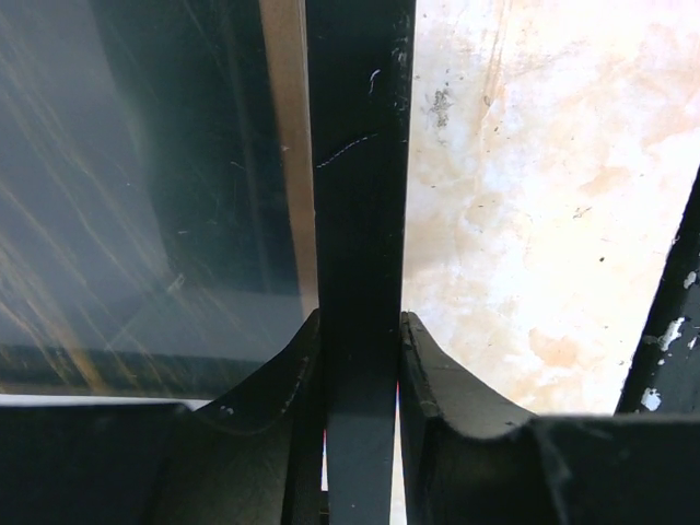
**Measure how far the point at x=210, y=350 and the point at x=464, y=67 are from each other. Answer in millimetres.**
Approx. 135 millimetres.

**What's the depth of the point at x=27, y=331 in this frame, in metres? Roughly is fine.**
Approx. 0.19 metres.

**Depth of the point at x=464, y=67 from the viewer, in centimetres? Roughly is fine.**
Approx. 13 centimetres.

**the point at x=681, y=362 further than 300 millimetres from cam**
Nope.

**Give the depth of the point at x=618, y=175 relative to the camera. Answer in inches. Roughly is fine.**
Approx. 5 inches.

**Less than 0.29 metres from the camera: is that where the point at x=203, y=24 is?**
Yep.

